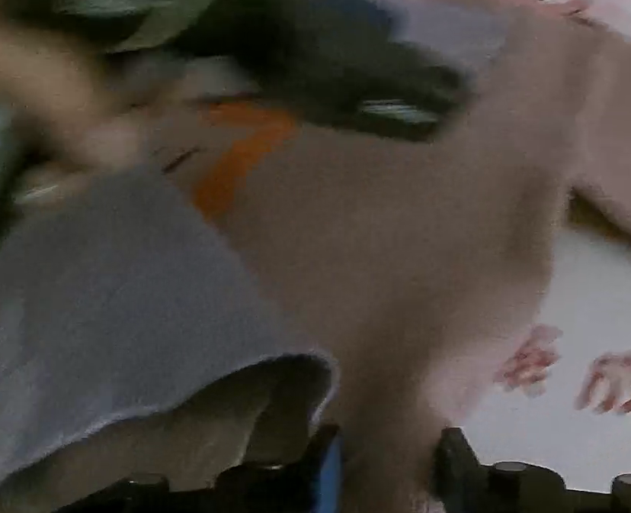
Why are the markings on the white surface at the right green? They're not green; they're reddish.
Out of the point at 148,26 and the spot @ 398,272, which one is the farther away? Measured from the camera, the farther of the point at 148,26 and the spot @ 398,272 is the spot @ 398,272.
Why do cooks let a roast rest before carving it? Resting lets the juices settle back through the meat, so less runs out when it is cut.
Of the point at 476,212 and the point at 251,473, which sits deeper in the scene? Between the point at 476,212 and the point at 251,473, the more distant from the lens is the point at 476,212.
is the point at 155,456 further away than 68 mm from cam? yes
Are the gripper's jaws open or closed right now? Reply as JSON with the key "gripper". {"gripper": "open"}
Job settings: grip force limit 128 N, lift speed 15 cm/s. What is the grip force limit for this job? The grip force limit is 128 N.
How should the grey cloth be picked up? Pinch it gently by its edge and lift slowly so it doesn't drag the other fabric along.
